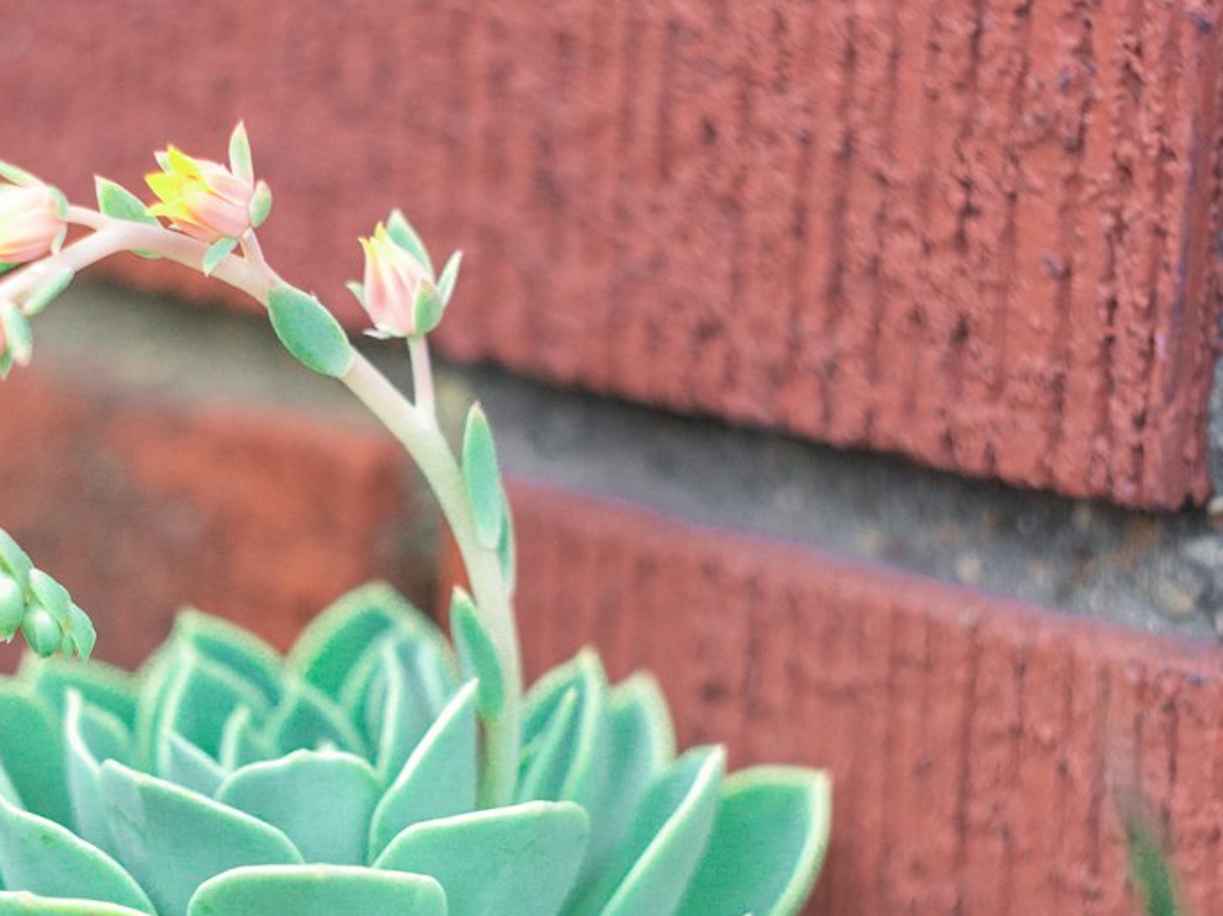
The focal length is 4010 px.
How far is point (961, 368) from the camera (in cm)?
43.7
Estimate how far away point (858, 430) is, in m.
0.447
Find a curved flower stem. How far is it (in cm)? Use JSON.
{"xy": [387, 414], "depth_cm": 38.8}
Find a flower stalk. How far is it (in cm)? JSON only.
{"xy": [225, 250], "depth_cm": 38.4}
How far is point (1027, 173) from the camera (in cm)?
42.7
